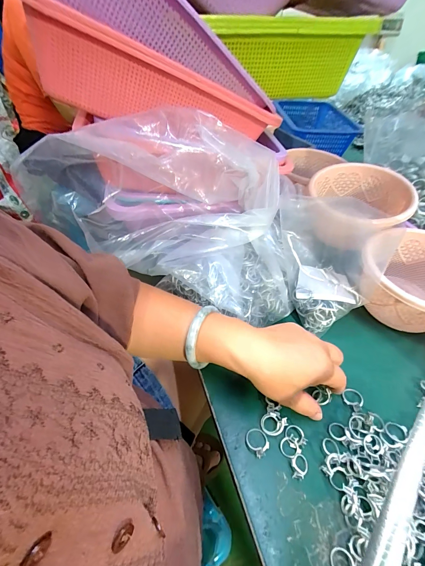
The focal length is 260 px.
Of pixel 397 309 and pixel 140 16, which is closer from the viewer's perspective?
pixel 140 16

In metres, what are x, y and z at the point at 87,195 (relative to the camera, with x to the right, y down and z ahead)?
(-0.144, -0.101, 0.305)

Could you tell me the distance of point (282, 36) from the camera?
0.29 m

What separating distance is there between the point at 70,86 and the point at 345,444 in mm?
469

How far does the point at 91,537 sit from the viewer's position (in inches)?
4.86

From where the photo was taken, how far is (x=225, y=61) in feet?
0.89

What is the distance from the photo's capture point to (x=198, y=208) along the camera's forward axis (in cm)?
38.4

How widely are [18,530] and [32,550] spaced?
0.042ft

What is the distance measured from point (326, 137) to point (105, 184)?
0.62m

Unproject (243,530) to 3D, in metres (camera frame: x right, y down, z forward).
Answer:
(0.086, 0.697, 0.743)

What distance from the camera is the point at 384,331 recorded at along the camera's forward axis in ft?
1.20

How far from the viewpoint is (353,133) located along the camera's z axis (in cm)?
67.5

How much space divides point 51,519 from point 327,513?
0.24 m

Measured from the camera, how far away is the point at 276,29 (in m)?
0.27

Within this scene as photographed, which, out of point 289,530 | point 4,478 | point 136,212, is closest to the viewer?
point 4,478

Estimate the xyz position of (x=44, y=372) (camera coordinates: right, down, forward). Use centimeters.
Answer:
(-9.2, 4.9, 14.5)

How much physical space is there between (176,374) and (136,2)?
46.1 cm

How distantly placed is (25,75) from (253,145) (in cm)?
89.1

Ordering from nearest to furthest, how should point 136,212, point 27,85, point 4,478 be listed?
point 4,478
point 136,212
point 27,85

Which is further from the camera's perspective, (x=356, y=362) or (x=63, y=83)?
(x=356, y=362)

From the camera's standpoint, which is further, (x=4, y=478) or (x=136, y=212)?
(x=136, y=212)

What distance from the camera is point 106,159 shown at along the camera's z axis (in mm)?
283

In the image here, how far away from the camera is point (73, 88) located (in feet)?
0.92
